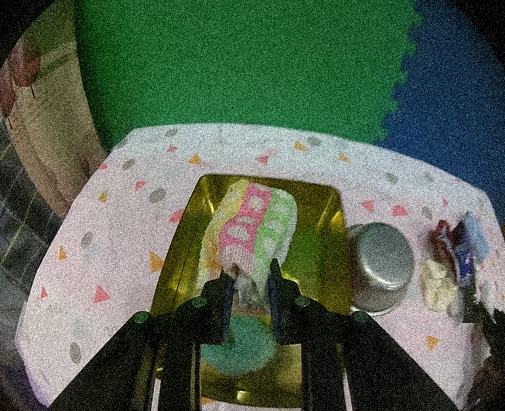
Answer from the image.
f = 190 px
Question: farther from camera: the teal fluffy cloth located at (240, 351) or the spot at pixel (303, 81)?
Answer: spot at pixel (303, 81)

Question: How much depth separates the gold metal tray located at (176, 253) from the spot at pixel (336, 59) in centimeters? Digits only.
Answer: 5.7

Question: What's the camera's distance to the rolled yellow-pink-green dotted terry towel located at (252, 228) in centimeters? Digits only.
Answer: 12.3

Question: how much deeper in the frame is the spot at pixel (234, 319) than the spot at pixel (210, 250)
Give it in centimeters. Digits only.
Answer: 3.7

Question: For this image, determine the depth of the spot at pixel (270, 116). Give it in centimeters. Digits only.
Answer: 37.3

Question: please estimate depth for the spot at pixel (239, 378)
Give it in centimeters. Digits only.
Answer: 14.0

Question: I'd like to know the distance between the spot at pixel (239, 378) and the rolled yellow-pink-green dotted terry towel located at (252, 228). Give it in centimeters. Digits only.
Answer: 15.2

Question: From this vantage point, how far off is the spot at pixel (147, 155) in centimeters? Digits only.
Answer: 34.8

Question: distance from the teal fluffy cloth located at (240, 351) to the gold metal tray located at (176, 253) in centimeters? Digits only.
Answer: 11.6

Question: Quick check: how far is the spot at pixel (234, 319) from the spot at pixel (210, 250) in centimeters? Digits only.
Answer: 8.2

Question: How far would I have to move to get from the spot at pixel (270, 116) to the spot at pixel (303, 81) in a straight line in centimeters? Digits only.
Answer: 10.5

